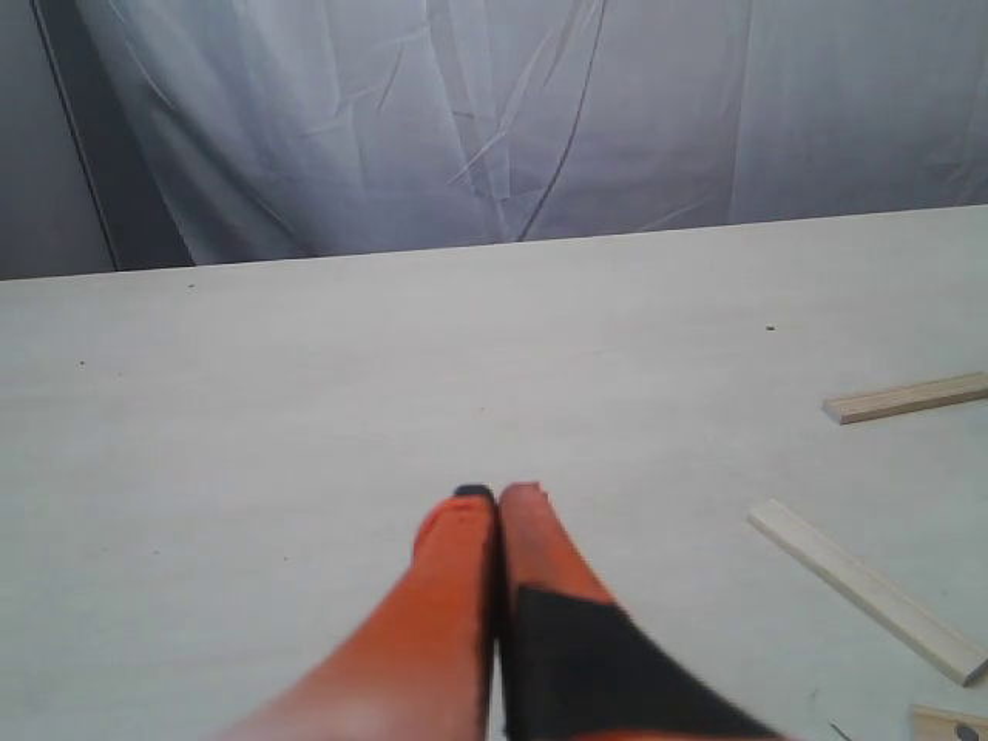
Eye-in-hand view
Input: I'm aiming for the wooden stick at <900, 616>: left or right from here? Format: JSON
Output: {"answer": "right"}
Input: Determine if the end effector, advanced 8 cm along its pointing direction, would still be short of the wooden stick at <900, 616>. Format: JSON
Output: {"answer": true}
